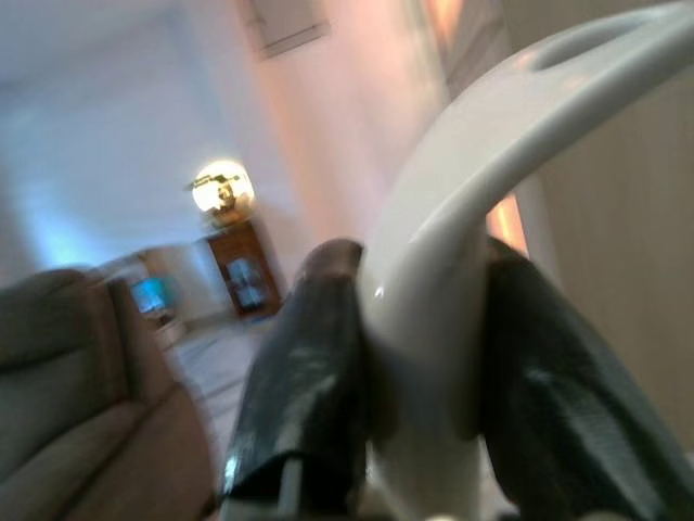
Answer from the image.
For the log: distance between the dustpan handle at (x=455, y=327) and the spot at (x=648, y=185)? In inches, please.
=> 40.7 inches
Camera-to-dustpan handle at (x=455, y=327) range? In inches, please.
=> 2.4 inches
When you look at this photo, can you tell me which of the two, the spot at (x=648, y=185) or the spot at (x=408, y=499), is positioned farther away from the camera that took it?
=> the spot at (x=648, y=185)
What's the depth of the spot at (x=458, y=454) in this frame? In inches, please.
=> 2.9 inches
what depth is the spot at (x=461, y=436) at
In inches, please.
=> 2.8 inches
